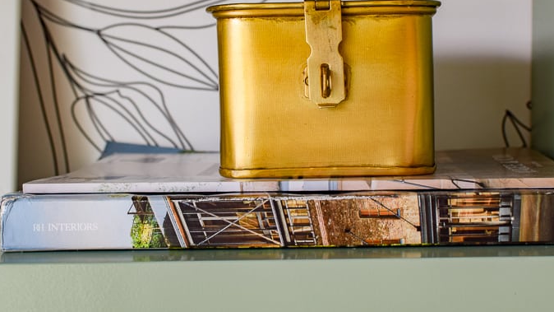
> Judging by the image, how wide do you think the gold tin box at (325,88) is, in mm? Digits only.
101
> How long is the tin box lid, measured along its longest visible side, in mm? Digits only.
110
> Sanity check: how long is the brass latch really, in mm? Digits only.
50
